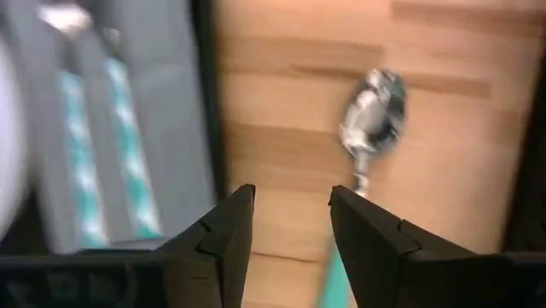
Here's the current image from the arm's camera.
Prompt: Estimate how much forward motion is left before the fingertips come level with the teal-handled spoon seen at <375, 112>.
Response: Roughly 0.076m

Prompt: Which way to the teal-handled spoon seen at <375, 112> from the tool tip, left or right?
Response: Right

